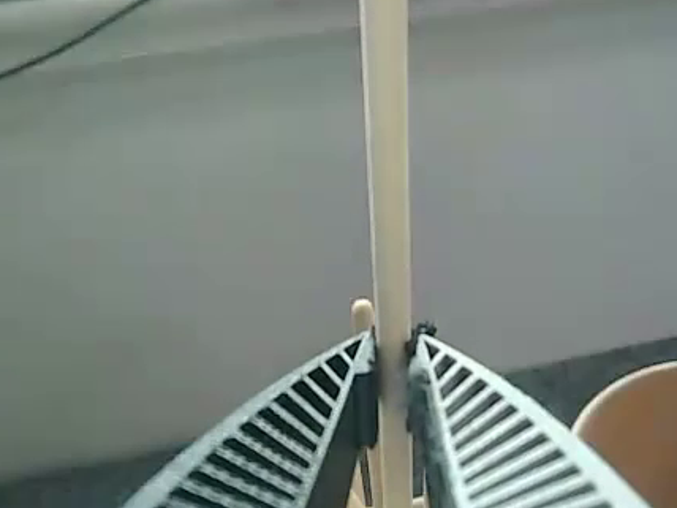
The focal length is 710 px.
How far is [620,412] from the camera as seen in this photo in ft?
0.60

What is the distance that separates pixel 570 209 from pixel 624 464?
0.764ft

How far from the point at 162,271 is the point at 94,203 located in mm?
50

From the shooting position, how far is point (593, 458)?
0.09 metres

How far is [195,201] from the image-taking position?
371 millimetres

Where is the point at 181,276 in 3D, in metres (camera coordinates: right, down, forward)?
(-0.084, 0.012, 0.392)

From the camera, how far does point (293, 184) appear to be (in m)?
0.37

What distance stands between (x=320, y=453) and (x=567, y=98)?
0.31 metres

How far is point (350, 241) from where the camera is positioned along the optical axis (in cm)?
39.4

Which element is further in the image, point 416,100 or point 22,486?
point 22,486

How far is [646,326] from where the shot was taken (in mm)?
453

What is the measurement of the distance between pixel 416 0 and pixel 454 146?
0.09 m

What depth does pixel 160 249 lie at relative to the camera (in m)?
0.38

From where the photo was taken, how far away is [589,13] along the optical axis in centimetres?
34.1

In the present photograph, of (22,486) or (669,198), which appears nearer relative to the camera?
(669,198)

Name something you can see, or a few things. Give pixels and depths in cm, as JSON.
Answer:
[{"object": "upright wooden chopstick", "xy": [381, 97], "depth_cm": 10.3}]

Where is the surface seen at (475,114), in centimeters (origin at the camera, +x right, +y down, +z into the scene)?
(7.1, -7.2, 36.3)
